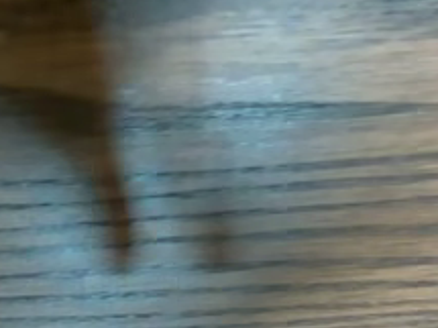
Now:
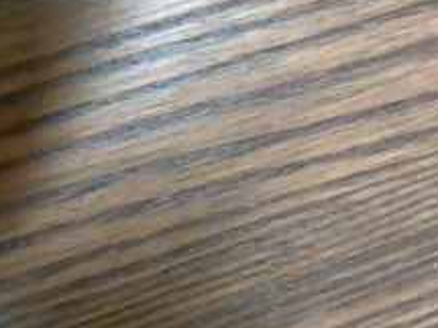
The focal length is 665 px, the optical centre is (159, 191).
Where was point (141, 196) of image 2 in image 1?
[278, 281]
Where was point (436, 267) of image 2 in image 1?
out of view
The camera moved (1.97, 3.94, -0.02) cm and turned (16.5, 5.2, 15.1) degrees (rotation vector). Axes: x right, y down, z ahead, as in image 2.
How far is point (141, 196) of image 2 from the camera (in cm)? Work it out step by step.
Same point in image 1: (278, 281)
Lens distortion: small
With the camera's turn undone = (278, 281) rotated by (-16.5, -5.2, -15.1) degrees = (270, 455)
Disparity in y = 455 − 196 = 259 px
Pixels from centre = 455 − 191 = 264 px
Depth = (focal length × move down − pixels from centre × move ahead) / disparity = (665 × 3.94 − 264 × (-0.02)) / 259 = (2620.1 − (-5.28)) / 259 = 2625.38 / 259 = 10.1 cm
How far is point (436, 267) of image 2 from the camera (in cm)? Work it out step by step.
Same point in image 1: out of view, so can't triangulate
Depth by eye ≈ 12.4 cm
